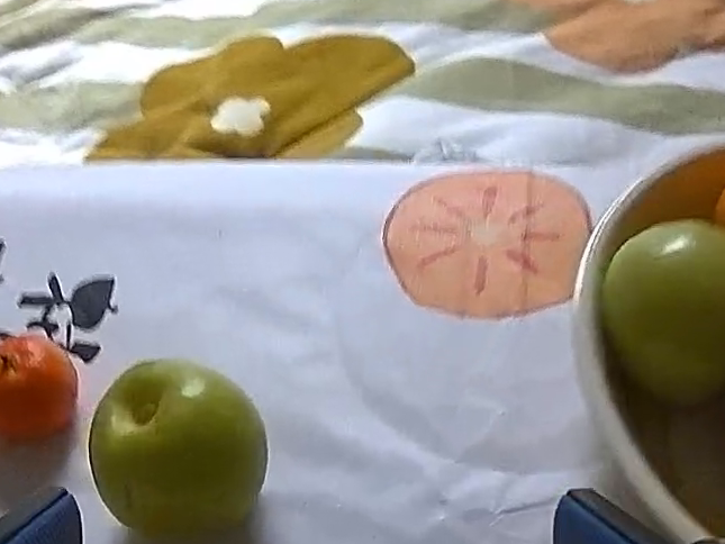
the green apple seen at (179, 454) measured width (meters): 0.051
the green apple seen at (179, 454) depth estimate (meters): 0.225
